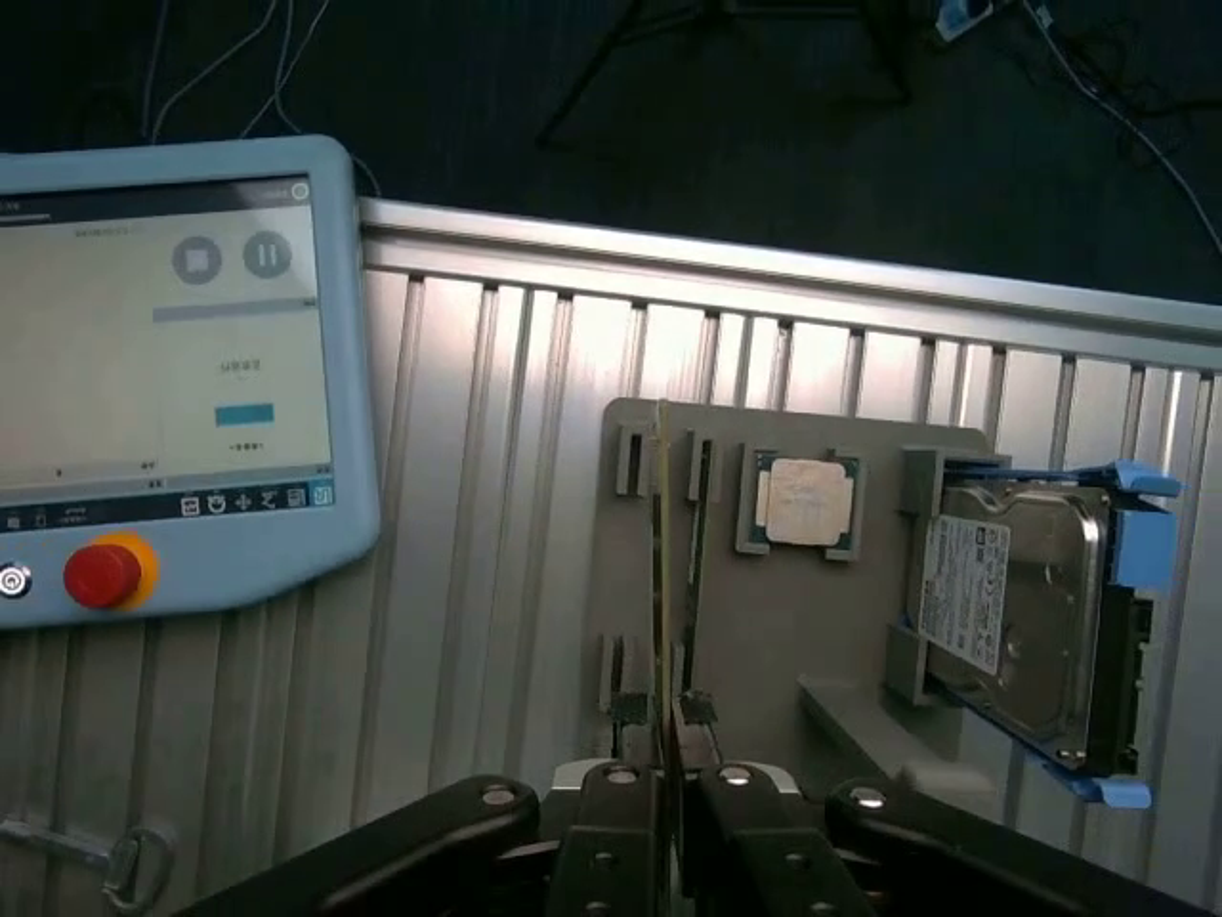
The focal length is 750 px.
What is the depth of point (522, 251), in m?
0.399
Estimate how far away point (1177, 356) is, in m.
0.410
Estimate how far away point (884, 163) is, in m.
1.201
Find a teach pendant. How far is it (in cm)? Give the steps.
Location: (170, 381)
Endpoints: (163, 145), (192, 612)
Span in the image = √((192 − 163)² + (612 − 145)²) = 468 px
Physical span ≈ 22.7 cm
Distance = focal length × physical span ÷ span in the image = 750 × 22.7 ÷ 468 = 36.4 cm
